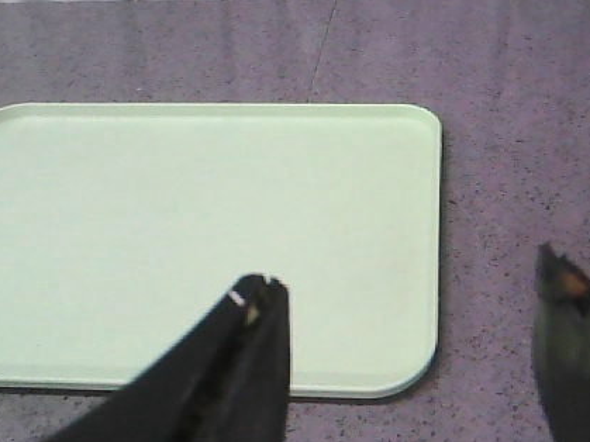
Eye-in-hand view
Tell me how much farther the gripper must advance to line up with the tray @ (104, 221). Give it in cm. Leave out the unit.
31.6
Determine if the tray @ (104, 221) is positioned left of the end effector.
Yes.
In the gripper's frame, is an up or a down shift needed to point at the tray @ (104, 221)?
down
